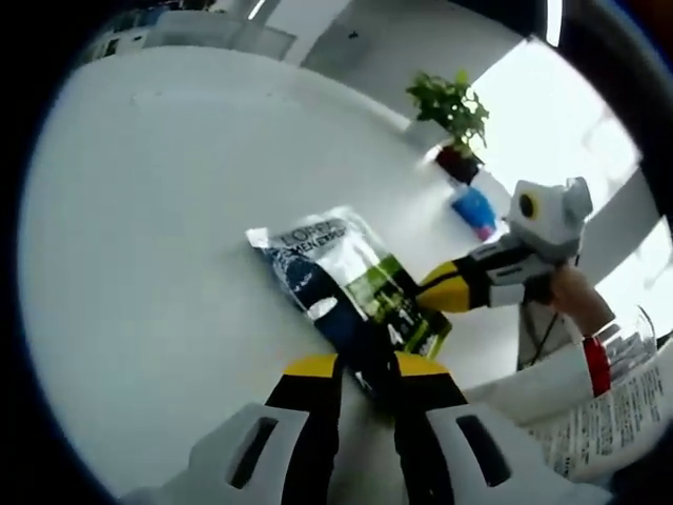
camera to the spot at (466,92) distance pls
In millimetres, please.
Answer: I'd estimate 601mm.
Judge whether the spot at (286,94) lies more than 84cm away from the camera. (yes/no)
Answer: no
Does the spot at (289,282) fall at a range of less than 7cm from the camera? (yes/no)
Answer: no
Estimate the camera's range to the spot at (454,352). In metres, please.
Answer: 0.195m or so.
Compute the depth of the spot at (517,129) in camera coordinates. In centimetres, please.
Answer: 143.2cm or so.
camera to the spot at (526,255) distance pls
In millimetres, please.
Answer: About 173mm.
